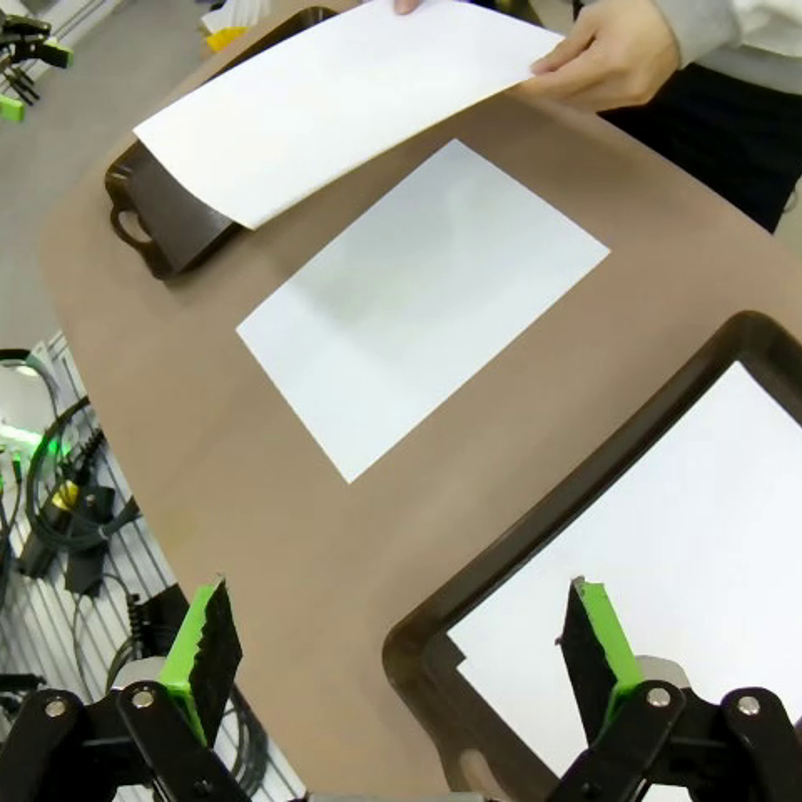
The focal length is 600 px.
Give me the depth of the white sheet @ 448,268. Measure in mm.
525mm.

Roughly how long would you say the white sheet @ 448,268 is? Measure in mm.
296mm.

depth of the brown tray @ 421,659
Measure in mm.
417mm.

